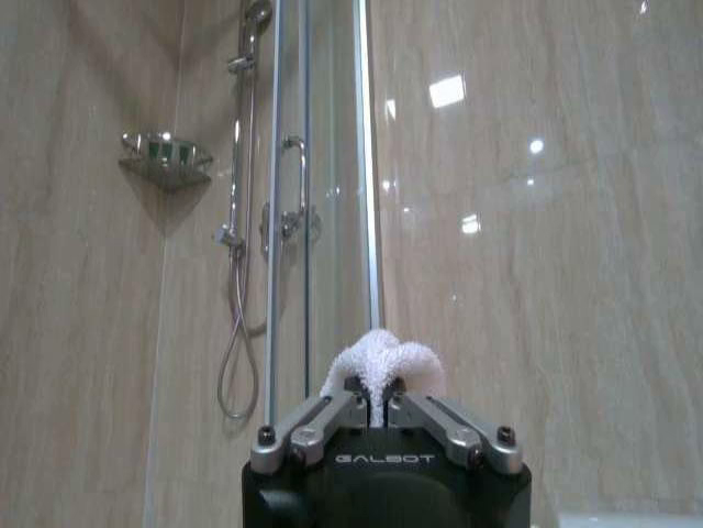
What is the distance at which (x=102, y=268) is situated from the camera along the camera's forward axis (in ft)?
3.768

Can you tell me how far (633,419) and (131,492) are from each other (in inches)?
55.48

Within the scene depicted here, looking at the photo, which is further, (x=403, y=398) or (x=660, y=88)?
(x=660, y=88)

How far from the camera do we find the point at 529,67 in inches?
39.53

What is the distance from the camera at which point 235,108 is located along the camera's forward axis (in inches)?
54.01

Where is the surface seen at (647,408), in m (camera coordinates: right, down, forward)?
(0.635, 0.231, 0.764)

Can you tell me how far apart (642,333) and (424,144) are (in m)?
0.648

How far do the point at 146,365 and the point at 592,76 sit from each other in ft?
5.030

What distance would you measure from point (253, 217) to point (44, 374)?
26.30 inches

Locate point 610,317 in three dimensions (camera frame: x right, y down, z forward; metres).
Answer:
(0.596, 0.089, 0.823)

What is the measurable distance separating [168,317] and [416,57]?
1.096m

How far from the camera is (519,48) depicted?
1026 mm

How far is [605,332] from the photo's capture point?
820 millimetres

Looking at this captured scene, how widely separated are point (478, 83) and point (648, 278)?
0.579 m

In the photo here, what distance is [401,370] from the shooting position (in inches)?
7.90

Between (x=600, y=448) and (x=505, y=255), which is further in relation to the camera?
(x=505, y=255)

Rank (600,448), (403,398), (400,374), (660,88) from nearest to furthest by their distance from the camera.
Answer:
(403,398), (400,374), (600,448), (660,88)

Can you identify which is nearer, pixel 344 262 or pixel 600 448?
pixel 600 448

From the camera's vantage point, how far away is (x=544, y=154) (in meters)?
0.948

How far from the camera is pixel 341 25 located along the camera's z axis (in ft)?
4.064

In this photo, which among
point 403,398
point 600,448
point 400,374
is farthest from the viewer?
point 600,448

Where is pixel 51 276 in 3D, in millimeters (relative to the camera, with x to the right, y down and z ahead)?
(-863, 23, 1012)

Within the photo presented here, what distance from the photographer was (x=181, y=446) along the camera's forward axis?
1.156 meters
